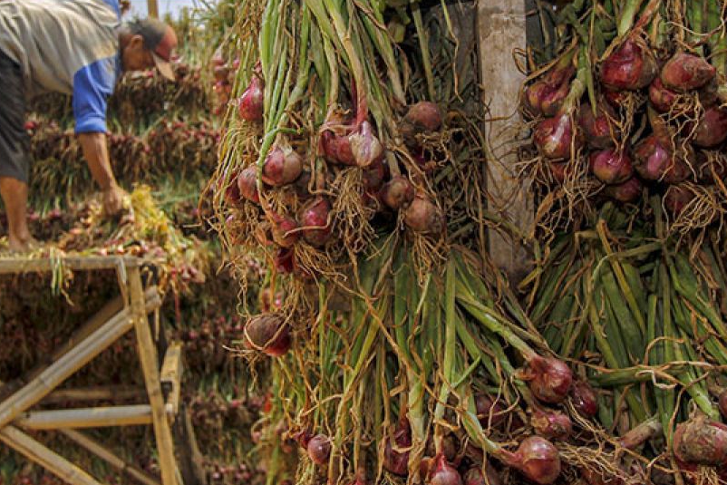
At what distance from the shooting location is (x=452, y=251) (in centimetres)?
118

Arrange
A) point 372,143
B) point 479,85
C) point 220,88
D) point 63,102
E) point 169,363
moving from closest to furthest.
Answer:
1. point 372,143
2. point 479,85
3. point 220,88
4. point 169,363
5. point 63,102

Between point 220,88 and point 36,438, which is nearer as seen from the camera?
point 220,88

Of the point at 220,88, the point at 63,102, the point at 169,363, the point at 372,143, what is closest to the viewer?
the point at 372,143

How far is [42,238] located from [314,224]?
2.50 m

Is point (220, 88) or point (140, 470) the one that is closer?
point (220, 88)

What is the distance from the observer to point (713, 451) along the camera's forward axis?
0.92 m

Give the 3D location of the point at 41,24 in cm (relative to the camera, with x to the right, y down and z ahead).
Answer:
(-119, -81, 290)

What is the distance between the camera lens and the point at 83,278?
2.95 metres

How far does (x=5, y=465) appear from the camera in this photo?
10.1 feet

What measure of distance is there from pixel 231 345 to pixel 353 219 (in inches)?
86.8

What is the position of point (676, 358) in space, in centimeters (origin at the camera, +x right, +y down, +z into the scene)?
(41, 15, 107)

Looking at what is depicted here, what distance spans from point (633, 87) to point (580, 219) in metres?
0.20

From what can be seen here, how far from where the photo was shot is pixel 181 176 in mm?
3450

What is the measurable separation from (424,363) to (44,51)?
235 centimetres

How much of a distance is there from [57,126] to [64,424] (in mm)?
1401

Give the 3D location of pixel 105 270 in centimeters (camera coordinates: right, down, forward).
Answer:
(-95, 10, 291)

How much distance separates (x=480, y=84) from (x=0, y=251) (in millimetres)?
1961

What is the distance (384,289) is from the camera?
1159 millimetres

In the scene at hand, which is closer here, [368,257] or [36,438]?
[368,257]

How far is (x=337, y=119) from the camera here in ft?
3.49

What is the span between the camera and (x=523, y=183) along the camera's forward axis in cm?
118

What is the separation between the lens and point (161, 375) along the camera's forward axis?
275 centimetres
